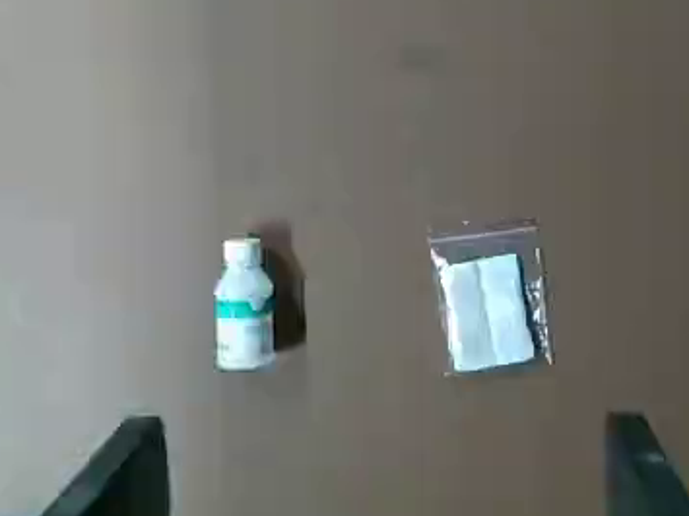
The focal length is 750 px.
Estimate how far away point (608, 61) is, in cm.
62.3
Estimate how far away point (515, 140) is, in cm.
62.4
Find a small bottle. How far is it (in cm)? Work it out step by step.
Pixel: (243, 290)
Opposite edges: (242, 239), (245, 369)
Span in pixels = sqrt((245 - 242)^2 + (369 - 239)^2) = 130 px
Physical span: about 10.1 cm
Depth = focal length * physical span / span in pixels = 750 * 10.1 / 130 = 58.3 cm
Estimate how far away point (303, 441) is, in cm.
62.6
